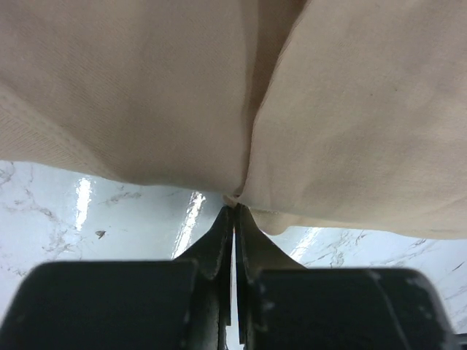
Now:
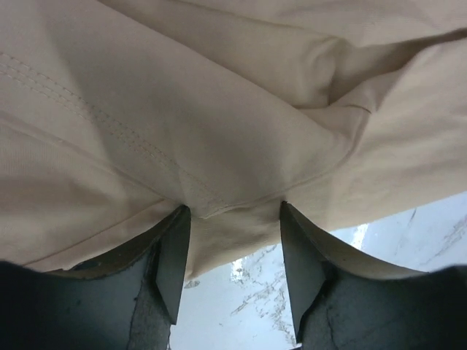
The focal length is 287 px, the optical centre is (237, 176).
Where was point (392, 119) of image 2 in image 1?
out of view
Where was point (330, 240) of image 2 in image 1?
on the gripper
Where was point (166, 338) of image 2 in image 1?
on the gripper
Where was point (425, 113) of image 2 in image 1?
out of view
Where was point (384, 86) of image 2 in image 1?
out of view
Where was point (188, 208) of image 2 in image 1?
moved
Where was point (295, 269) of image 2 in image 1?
on the gripper
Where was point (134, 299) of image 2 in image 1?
on the gripper
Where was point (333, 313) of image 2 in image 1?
on the gripper
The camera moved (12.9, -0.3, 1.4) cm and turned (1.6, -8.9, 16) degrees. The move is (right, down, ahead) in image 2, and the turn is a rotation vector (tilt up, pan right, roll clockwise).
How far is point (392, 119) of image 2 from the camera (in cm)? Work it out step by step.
Same point in image 1: out of view, so can't triangulate
Estimated depth ≈ 14.5 cm
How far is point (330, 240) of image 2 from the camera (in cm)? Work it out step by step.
Same point in image 1: it moves with the camera, so can't triangulate
Estimated depth ≈ 10.1 cm
